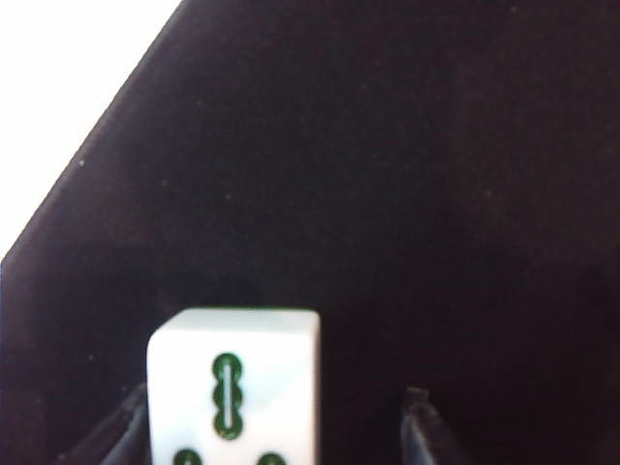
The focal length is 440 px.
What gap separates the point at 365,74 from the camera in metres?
0.097

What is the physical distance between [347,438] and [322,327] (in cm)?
2.8

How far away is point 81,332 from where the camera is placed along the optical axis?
10.9 cm

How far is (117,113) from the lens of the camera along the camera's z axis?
10.2cm

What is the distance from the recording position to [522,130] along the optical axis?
3.77 inches

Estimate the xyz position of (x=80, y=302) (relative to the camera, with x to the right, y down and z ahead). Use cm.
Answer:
(-5.8, 1.7, 10.8)

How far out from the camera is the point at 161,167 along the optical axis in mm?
103

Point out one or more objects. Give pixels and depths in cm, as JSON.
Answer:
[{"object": "sixth tile", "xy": [233, 388], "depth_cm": 8.7}]

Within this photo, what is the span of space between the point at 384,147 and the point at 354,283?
32mm

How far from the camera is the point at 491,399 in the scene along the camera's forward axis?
4.03 inches

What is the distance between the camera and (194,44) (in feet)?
0.326

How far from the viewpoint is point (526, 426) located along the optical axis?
10.2 centimetres

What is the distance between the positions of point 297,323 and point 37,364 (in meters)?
0.070

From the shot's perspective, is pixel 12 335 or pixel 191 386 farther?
pixel 12 335

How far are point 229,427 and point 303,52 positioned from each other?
0.263 ft

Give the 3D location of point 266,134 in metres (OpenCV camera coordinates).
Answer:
(-0.012, -0.023, 0.100)
